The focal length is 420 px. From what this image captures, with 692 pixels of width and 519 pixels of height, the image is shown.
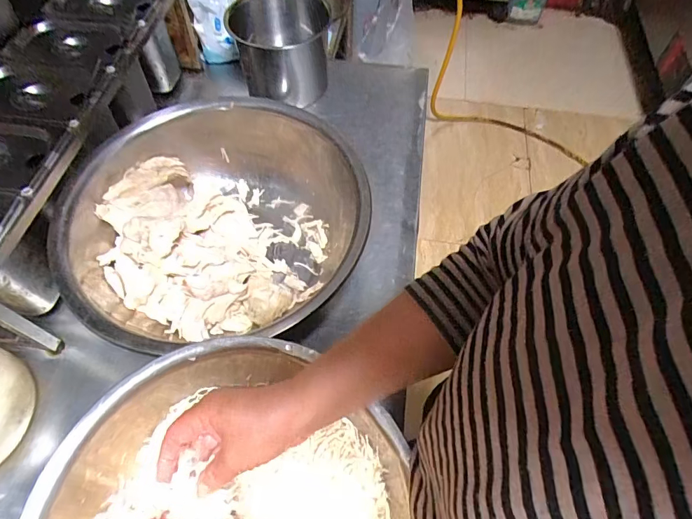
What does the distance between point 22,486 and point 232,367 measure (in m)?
0.274

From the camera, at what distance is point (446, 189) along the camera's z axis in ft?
5.563

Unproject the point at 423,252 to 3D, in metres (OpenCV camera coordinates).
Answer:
(0.306, -0.029, 1.666)

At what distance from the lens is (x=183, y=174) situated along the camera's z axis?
60.2 centimetres

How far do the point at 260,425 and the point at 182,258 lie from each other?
295 millimetres

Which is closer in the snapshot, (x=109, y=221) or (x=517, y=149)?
(x=109, y=221)

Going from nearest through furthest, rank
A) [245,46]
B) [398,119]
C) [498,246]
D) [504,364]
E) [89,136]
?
[504,364] < [498,246] < [89,136] < [245,46] < [398,119]

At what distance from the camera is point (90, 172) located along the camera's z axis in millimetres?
548

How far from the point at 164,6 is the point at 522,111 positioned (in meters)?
1.838

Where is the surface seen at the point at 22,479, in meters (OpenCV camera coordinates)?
(-0.361, 0.244, 0.468)

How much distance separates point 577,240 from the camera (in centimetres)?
23.4

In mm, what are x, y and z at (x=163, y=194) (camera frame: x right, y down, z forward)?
(-252, -89, 581)

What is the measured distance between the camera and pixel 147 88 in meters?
0.690

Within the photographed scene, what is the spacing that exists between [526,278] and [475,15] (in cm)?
241.3

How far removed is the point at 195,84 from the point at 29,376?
572 mm

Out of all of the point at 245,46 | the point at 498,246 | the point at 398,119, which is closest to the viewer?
the point at 498,246

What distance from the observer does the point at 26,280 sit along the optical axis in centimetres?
50.6

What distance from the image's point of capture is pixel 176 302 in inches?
20.94

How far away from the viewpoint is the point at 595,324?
8.06 inches

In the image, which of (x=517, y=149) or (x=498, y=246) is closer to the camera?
(x=498, y=246)

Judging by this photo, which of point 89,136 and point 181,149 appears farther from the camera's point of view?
point 181,149

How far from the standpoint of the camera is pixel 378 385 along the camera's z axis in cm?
34.8

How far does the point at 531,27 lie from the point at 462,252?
2.507 meters
